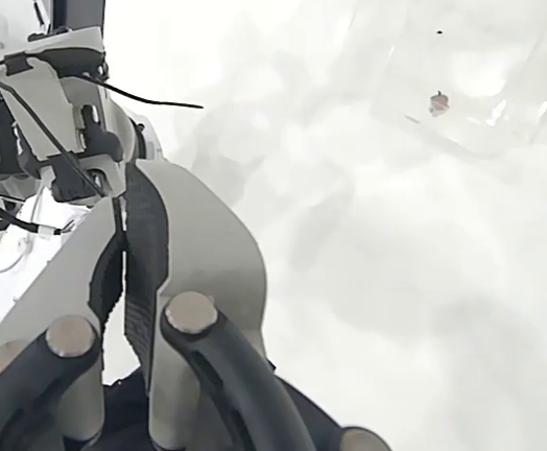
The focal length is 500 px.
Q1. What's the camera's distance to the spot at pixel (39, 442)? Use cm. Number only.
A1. 7.2

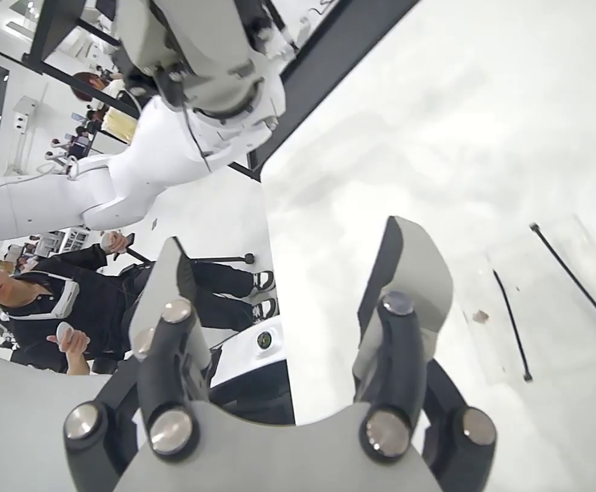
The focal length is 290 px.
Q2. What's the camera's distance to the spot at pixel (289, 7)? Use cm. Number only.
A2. 214.7

